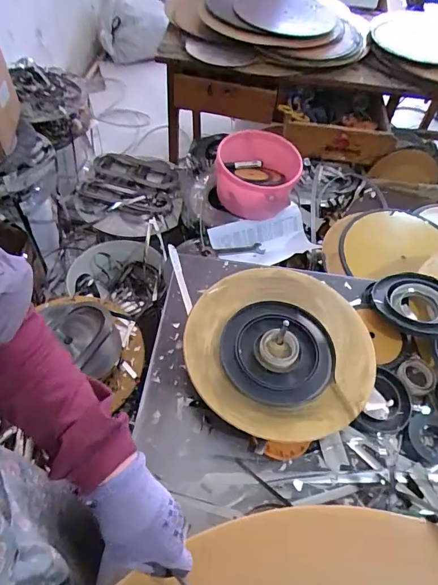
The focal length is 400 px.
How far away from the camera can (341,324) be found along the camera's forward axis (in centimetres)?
63.9

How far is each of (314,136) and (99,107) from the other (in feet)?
4.591

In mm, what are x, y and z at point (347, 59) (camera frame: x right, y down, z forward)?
(374, -677, 1171)

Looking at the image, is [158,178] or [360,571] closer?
[360,571]

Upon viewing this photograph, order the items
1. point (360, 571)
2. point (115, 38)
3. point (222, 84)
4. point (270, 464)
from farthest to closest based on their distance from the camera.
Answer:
1. point (115, 38)
2. point (222, 84)
3. point (270, 464)
4. point (360, 571)

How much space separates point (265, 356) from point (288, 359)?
35 millimetres

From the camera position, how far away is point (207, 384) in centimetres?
58.3

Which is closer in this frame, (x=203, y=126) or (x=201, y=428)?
(x=201, y=428)

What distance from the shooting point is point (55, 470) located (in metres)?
0.357

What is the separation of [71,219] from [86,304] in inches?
31.51

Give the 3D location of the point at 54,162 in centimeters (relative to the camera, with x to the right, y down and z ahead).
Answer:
(-55.1, -43.2, 134.5)

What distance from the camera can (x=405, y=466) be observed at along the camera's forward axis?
22.60 inches

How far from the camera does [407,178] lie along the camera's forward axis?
48.32 inches

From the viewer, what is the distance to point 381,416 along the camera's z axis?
0.607m

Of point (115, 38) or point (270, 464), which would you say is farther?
point (115, 38)

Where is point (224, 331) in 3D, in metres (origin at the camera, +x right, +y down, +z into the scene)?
(0.008, 0.061, 0.621)

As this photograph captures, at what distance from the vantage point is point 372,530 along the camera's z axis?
1.518 ft

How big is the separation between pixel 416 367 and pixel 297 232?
22.07 inches

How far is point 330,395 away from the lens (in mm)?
573

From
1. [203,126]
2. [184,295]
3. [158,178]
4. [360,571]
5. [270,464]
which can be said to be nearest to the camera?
[360,571]

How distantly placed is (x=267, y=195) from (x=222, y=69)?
44.0 cm

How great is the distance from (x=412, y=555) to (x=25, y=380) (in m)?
0.456

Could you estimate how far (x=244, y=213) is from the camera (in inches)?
40.95
